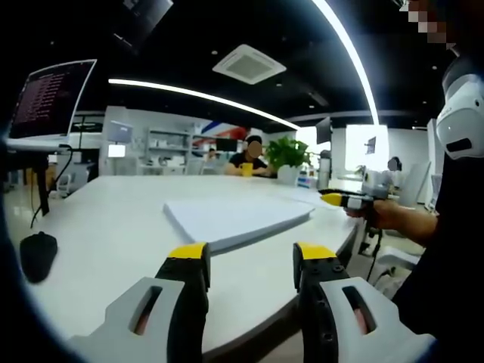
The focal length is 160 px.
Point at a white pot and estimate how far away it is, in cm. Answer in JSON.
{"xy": [288, 174], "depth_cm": 100.1}
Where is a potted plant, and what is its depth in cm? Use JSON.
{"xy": [286, 154], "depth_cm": 96.6}
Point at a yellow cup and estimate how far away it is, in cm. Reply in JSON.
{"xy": [247, 166], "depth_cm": 140.8}
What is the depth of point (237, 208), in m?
0.367
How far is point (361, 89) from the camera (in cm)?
279.6
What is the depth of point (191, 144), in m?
5.138
